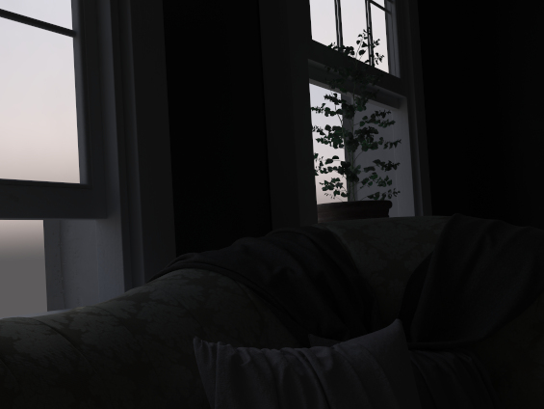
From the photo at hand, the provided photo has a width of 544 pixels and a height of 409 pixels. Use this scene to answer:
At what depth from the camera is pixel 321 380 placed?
1692mm

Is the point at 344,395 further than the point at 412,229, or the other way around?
the point at 412,229

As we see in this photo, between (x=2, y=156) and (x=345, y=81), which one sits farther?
(x=345, y=81)

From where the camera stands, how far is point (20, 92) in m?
2.31

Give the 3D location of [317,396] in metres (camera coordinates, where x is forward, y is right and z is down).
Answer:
(1.67, 0.09, 0.38)

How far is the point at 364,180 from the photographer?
4.02 meters

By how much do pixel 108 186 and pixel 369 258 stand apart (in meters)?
0.81

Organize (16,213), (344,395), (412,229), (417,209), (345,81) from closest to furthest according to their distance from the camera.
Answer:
1. (344,395)
2. (16,213)
3. (412,229)
4. (345,81)
5. (417,209)

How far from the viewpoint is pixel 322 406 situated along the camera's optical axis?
1.65m

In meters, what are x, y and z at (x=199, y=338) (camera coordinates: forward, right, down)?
(1.86, -0.16, 0.29)

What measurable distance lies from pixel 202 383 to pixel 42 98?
1.03m

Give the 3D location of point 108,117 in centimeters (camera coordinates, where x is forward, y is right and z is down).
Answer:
(256, -49, -26)

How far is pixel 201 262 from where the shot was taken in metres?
2.15

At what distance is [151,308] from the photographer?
1.86 m

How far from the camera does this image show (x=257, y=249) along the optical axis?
2.26 metres

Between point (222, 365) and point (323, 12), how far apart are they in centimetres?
274

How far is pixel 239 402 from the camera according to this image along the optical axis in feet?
5.35

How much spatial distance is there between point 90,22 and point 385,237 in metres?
1.09

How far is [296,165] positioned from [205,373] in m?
1.97

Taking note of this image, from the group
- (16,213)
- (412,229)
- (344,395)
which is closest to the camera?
(344,395)

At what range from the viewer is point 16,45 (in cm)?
231

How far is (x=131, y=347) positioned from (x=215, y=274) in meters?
0.45

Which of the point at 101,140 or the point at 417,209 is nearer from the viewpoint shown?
the point at 101,140
